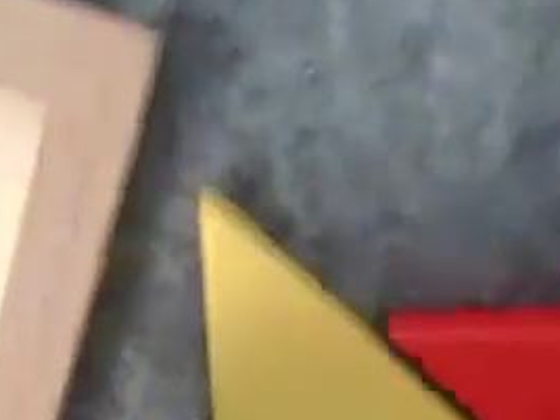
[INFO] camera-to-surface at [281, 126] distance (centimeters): 11.7
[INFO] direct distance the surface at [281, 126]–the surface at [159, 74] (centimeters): 1.6
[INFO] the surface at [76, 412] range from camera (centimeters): 12.5
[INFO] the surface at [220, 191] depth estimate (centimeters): 11.8
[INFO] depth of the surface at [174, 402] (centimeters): 12.4
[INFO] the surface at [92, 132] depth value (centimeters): 10.8
